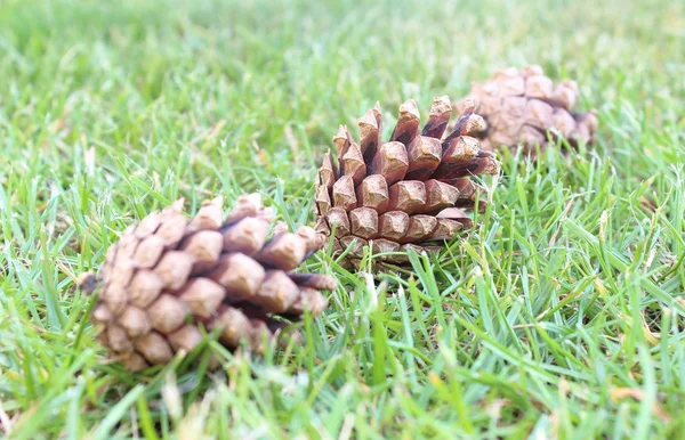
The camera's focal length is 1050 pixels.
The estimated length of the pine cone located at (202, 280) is 6.0 centimetres.
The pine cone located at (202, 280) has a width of 3.9 centimetres.
